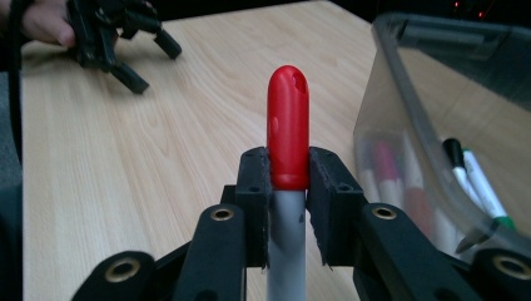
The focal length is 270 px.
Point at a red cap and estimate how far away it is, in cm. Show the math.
Pixel: (287, 123)
Opposite edges: (267, 127), (308, 127)
Size in the image = 308 - 267 = 41 px
Physical size ≈ 1.6 cm
Distance from the camera = focal length * physical size / size in the image = 270 * 1.6 / 41 = 10.5 cm
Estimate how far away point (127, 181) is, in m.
0.257
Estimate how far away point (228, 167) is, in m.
0.278
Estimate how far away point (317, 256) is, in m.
0.222
